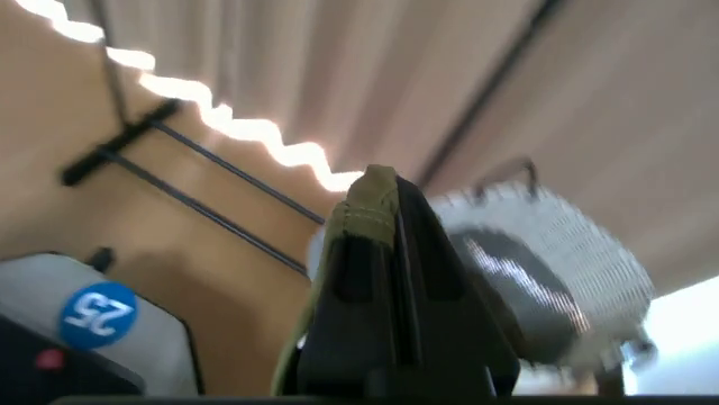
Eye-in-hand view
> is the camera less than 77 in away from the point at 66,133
yes
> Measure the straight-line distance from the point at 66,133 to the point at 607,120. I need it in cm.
about 129.2 cm
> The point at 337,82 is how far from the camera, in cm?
about 89.0 cm
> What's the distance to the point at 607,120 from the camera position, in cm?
about 75.7 cm
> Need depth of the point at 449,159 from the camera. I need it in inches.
about 37.5 in
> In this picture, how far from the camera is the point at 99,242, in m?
about 0.837 m
